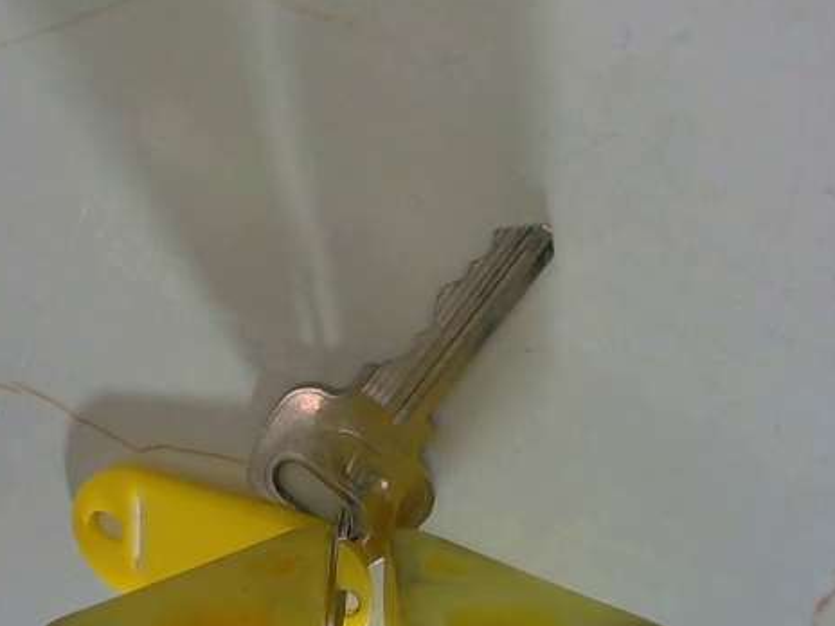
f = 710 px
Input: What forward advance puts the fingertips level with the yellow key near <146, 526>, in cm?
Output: 1.0
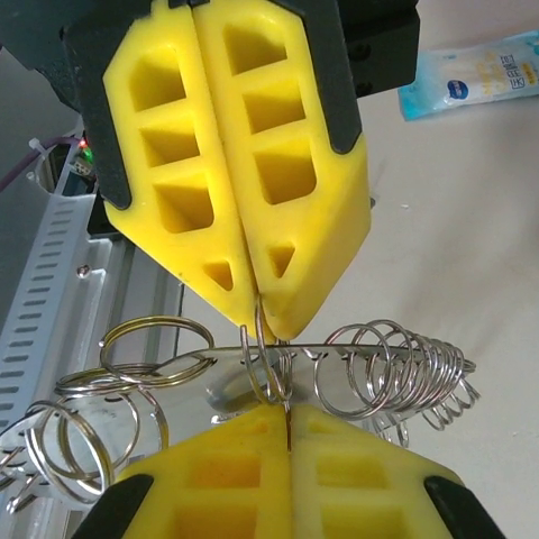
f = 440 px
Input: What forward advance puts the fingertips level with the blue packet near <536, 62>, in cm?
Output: 34.4
